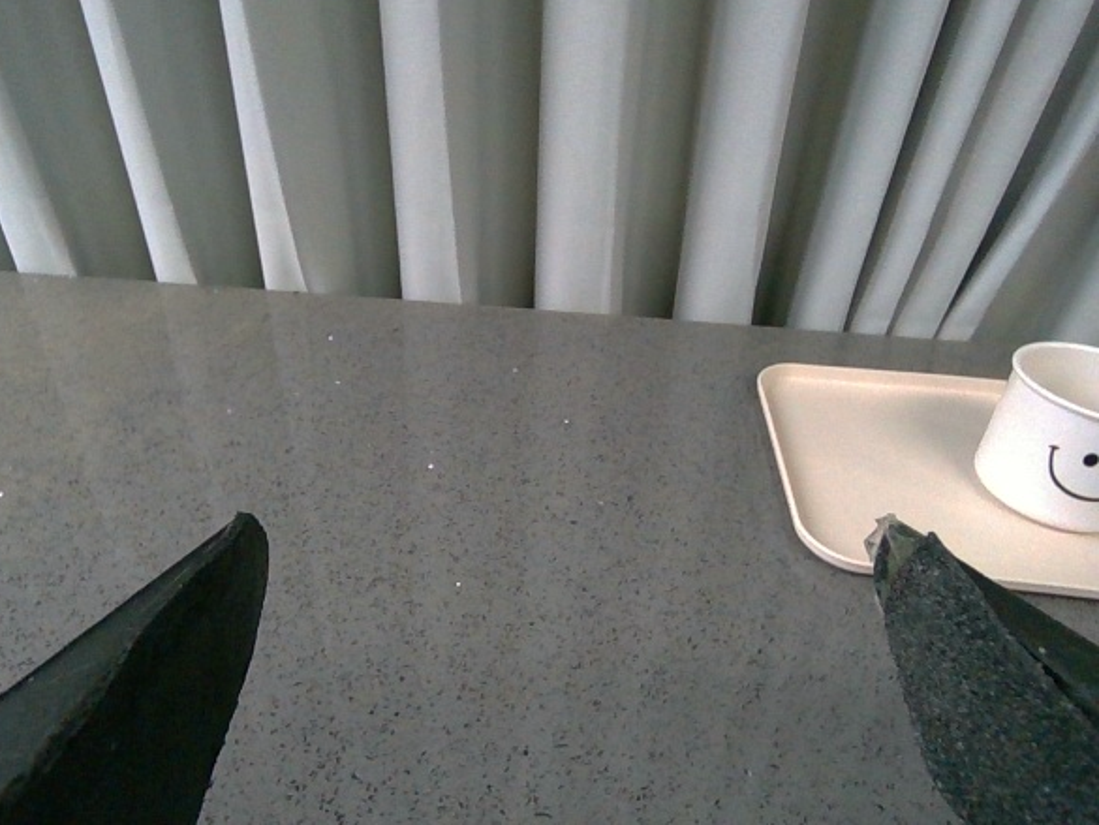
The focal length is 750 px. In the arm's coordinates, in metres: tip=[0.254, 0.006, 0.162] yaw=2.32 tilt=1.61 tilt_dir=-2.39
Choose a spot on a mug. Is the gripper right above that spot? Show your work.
Mug: pixel (1037, 450)
Where the gripper would land: below the image
Error right in the image ≈ 0.302 m
Error up in the image ≈ 0.272 m
Image right, in the arm's axes = (cos(yaw), sin(yaw)) = (cos(2.32), sin(2.32)) = (-0.681, 0.732)
Image up, in the arm's axes = (-sin(yaw), cos(yaw)) = (-0.732, -0.681)
Move = error right × image right + error up × image up = 0.302 × (-0.681, 0.732) + 0.272 × (-0.732, -0.681) = (-0.405, 0.036) m
Goal = tip + move = (0.254, 0.006) + (-0.405, 0.036) = (-0.151, 0.042) m
Distance to move = √((-0.405)² + 0.036²) = 0.407 m
Lined up (within 0.02 m)? 0.407 ≥ 0.02, so no
